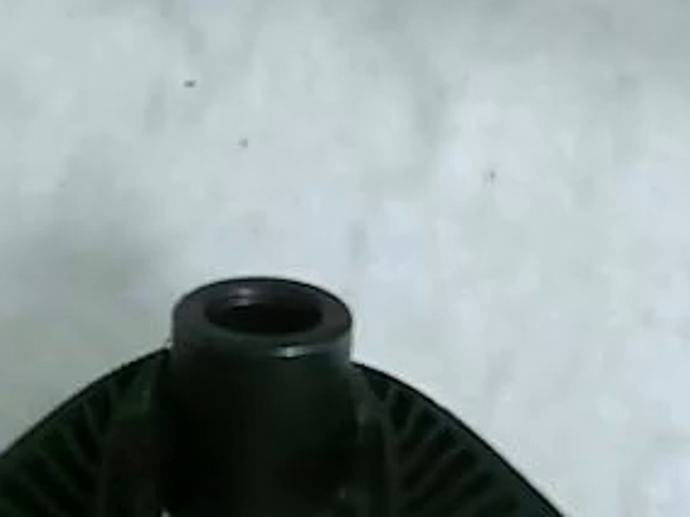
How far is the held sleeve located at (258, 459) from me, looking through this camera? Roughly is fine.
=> 11 cm.
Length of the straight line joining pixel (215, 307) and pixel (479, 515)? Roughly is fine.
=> 4 cm.
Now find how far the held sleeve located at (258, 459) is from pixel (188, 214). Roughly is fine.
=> 4 cm.
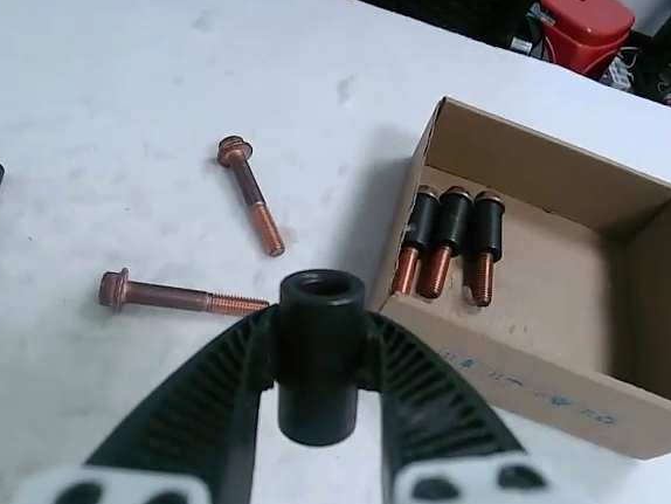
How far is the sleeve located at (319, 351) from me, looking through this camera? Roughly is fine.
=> 11 cm.
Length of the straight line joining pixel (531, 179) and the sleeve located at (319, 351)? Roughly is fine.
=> 24 cm.
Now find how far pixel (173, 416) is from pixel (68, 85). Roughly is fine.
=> 28 cm.
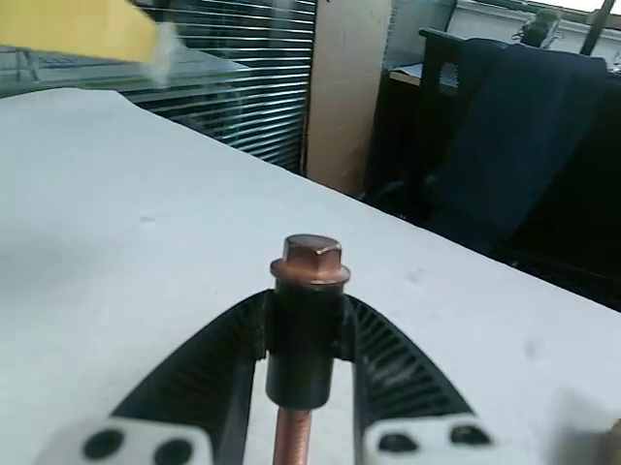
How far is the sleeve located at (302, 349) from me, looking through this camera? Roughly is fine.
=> 11 cm.
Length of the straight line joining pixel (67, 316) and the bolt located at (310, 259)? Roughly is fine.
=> 24 cm.
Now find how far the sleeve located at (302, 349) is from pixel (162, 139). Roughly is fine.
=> 53 cm.
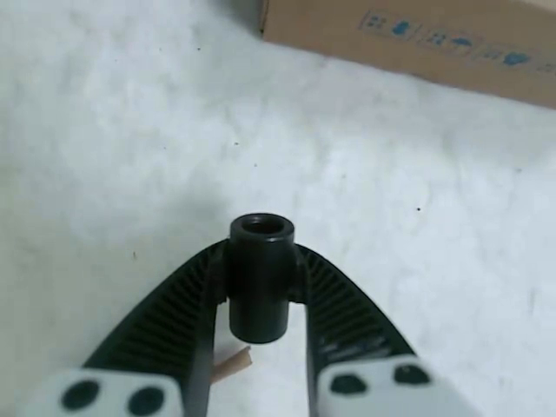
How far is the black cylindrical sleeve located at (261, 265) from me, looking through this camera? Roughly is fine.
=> 11 cm.
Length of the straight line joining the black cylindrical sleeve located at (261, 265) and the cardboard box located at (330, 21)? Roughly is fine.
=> 9 cm.
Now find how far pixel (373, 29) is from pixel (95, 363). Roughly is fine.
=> 13 cm.
